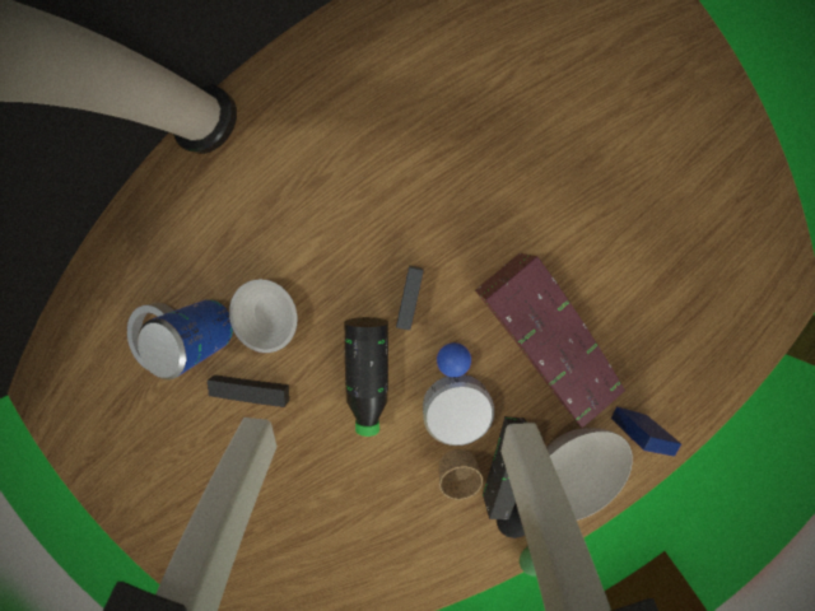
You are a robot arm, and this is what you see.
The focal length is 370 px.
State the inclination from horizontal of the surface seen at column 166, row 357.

0°

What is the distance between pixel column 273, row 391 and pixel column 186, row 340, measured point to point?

14 centimeters

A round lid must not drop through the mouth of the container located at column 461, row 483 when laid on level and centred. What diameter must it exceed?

5 centimeters

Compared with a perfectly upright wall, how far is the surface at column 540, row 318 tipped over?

90°

